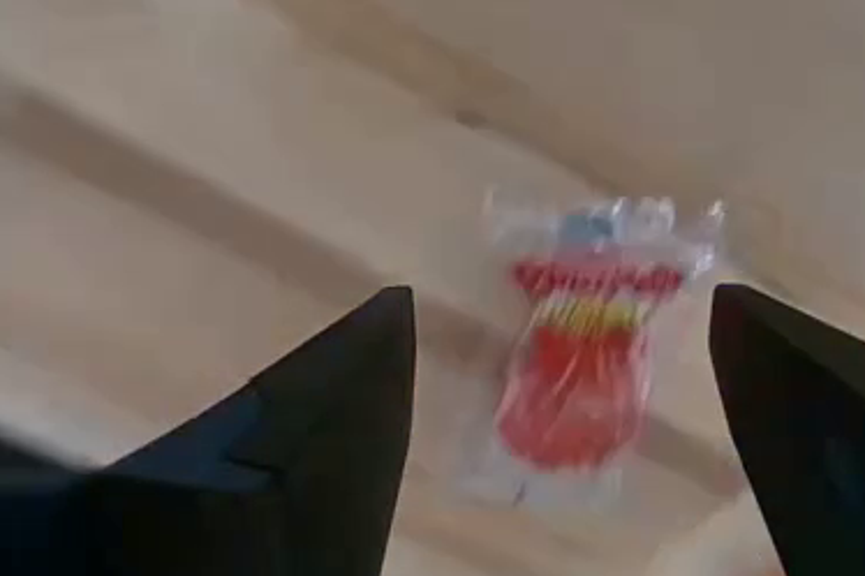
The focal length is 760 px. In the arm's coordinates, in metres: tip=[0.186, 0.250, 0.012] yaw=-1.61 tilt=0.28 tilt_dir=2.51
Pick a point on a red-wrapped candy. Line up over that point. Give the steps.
Red-wrapped candy: at (577, 359)
Where the gripper would land: (587, 270)
Error right in the picture ≈ 0.000 m
Error up in the picture ≈ -0.019 m
Picture right, in the arm's axes = (cos(yaw), sin(yaw)) = (cos(-1.61), sin(-1.61)) = (-0.039, -0.999)
Picture up, in the arm's axes = (-sin(yaw), cos(yaw)) = (0.999, -0.039)
Move = error right × picture right + error up × picture up = 0.000 × (-0.039, -0.999) + (-0.019) × (0.999, -0.039) = (-0.019, 0.001) m
Target = tip + move = (0.186, 0.250) + (-0.019, 0.001) = (0.167, 0.251) m
Length of the move = √((-0.019)² + 0.001²) = 0.019 m
Lined up to begin with (within 0.02 m)? 0.019 < 0.02, so yes
